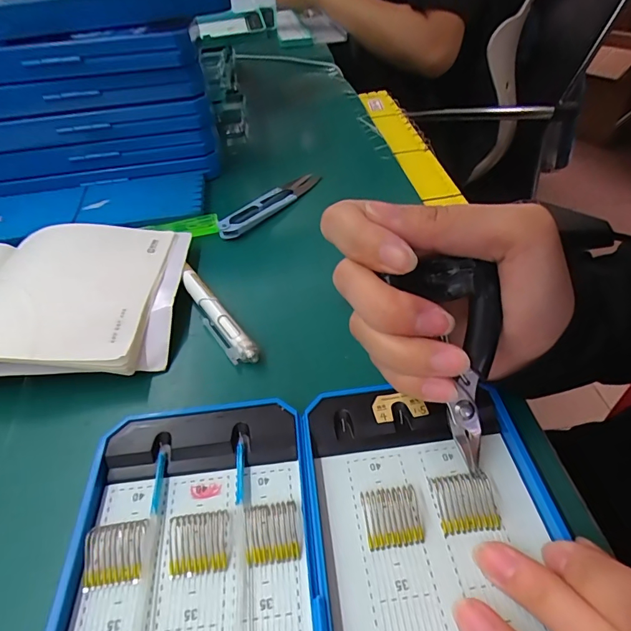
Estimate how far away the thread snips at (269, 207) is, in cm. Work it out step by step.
Endpoints: (220, 237), (320, 177)
Physical size ≈ 9.5 cm
Size in pixels = sqrt((320 - 220)^2 + (237 - 177)^2) = 117 px
Focal length ≈ 420 px
Depth = focal length * physical size / size in pixels = 420 * 9.5 / 117 = 34.1 cm
